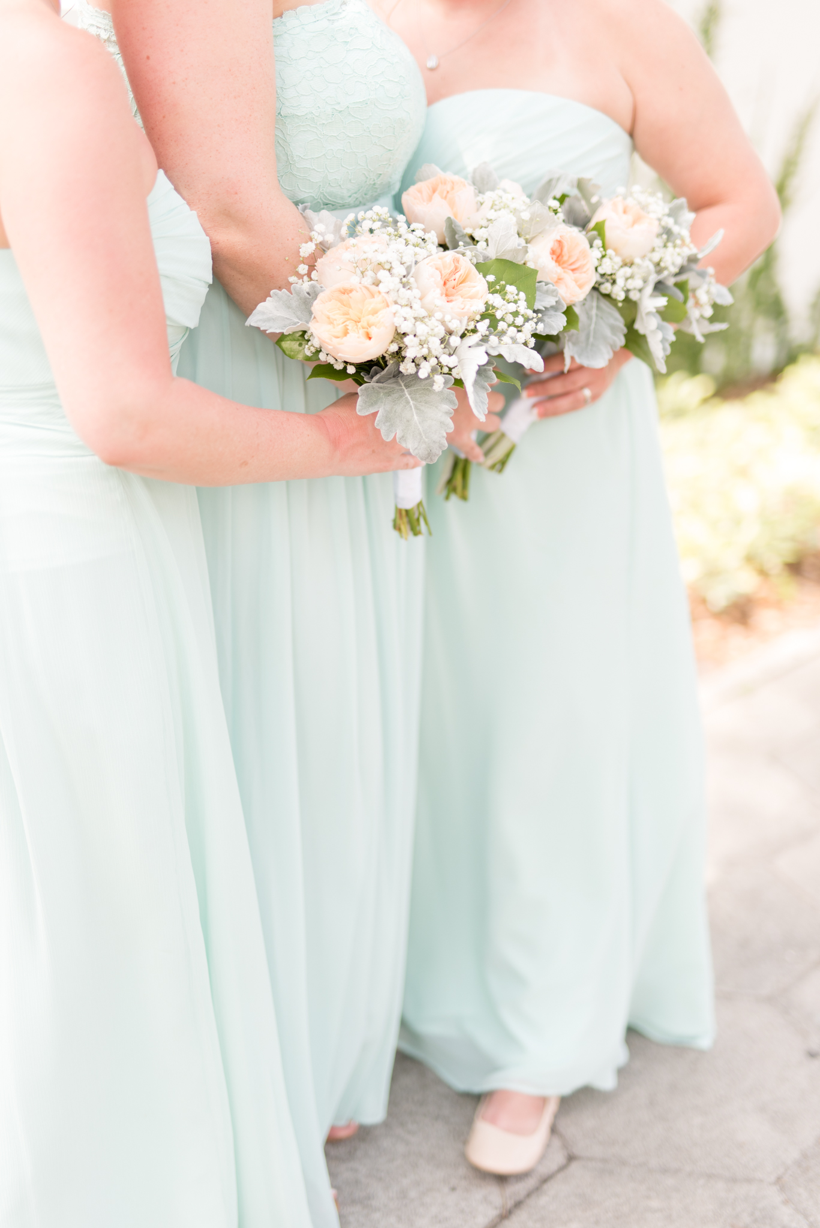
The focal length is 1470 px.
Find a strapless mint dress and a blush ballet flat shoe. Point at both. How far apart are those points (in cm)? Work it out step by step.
Strapless mint dress: pixel (557, 716), depth ≈ 179.3 cm
Blush ballet flat shoe: pixel (509, 1144), depth ≈ 178.3 cm
Gap across the image ≈ 52.3 cm
Depth gap = 179.3 - 178.3 = 1.0 cm
Distance = sqrt(gap across the image^2 + depth gap^2) = sqrt(52.3^2 + 1.0^2) = 52.3 cm
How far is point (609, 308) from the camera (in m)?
1.568
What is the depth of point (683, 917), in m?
1.930
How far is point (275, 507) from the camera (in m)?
1.497
